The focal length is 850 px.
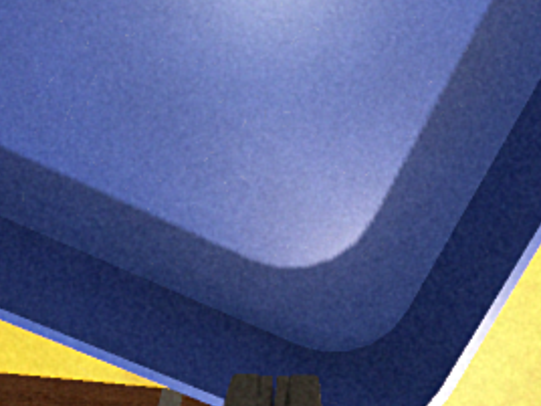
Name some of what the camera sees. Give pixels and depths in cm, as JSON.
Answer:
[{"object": "bin", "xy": [261, 53], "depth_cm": 30.2}]

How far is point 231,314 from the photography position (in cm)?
32.8

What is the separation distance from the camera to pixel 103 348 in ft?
0.856

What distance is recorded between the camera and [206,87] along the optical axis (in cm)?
30.5

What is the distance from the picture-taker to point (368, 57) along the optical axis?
30.3cm

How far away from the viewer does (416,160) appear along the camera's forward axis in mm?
313
